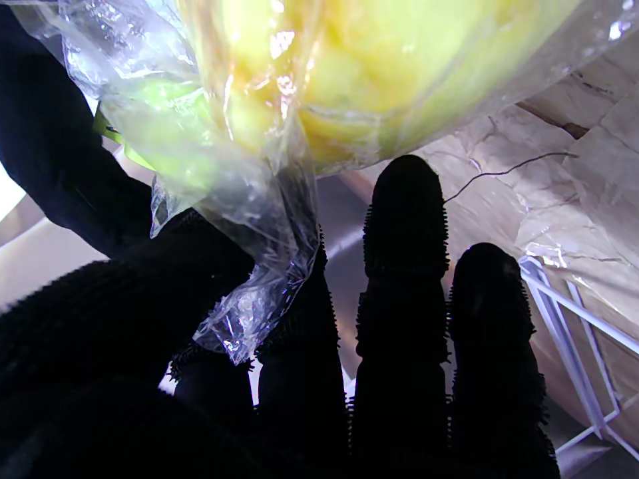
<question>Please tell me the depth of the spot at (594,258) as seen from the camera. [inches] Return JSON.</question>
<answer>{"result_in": 7.5}</answer>
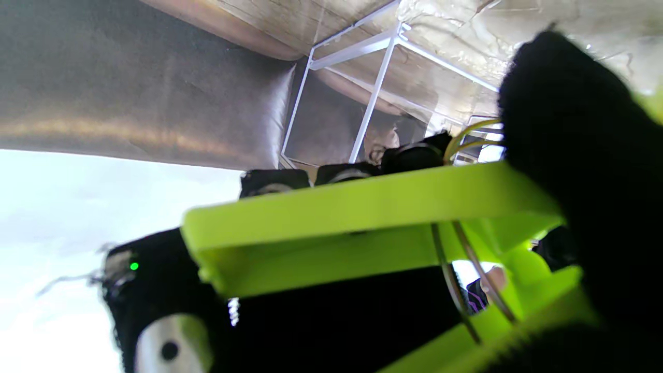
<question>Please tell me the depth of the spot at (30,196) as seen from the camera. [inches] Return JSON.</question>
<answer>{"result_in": 11.2}</answer>
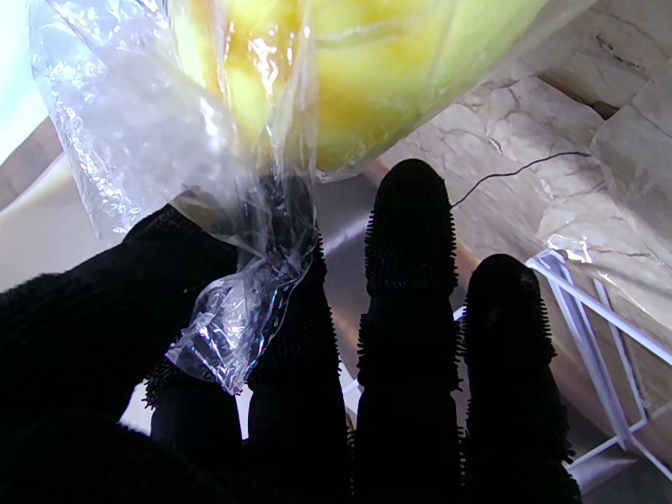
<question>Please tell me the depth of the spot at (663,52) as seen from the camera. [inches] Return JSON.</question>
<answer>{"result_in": 4.7}</answer>
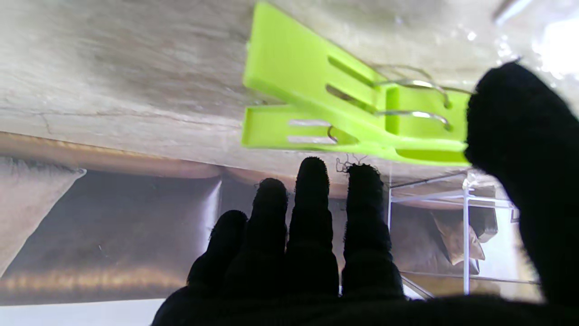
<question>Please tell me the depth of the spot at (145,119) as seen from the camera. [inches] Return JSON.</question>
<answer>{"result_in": 8.8}</answer>
